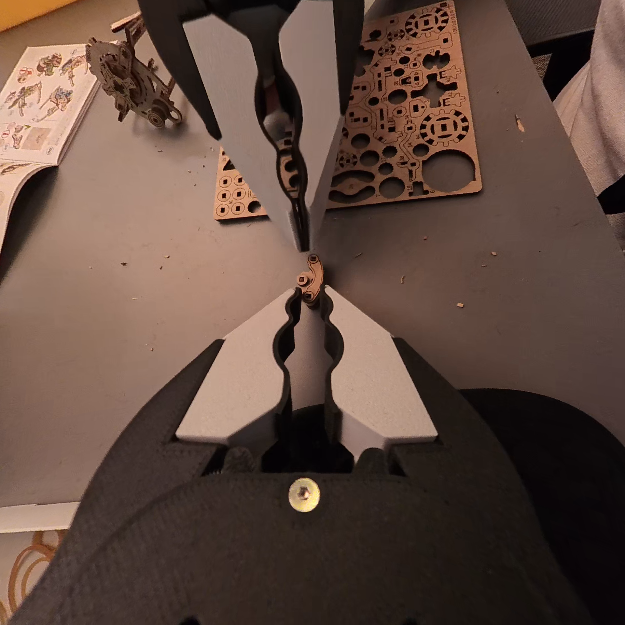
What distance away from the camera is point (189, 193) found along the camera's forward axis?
0.695 feet

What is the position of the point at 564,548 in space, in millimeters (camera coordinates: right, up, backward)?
(100, -93, -103)

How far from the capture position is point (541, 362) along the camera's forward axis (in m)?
0.137

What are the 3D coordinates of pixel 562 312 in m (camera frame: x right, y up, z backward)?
(0.133, 0.000, -0.140)

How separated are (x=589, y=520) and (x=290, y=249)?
19.4cm

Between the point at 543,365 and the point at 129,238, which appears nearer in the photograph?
the point at 543,365

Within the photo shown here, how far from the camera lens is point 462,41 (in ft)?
0.633

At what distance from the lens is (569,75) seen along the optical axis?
0.363 meters

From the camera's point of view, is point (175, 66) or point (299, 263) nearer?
point (175, 66)

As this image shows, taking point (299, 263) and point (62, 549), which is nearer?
point (62, 549)

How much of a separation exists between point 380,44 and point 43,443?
38.5cm

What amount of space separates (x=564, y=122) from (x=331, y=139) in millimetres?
205

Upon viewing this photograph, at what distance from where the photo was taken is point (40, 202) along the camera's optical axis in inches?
9.63

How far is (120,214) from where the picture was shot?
0.727 ft

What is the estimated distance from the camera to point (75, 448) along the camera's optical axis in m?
0.178

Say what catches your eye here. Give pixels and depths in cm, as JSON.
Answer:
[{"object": "grey table", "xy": [101, 304], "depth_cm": 20.3}, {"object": "partly built dark model", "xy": [131, 88], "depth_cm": 20.3}, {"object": "laser-cut wooden sheet", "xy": [406, 135], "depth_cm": 18.1}, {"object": "open instruction booklet", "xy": [37, 108], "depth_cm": 28.0}]

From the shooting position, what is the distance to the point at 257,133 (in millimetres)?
121

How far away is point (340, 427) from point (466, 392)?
9.7 centimetres
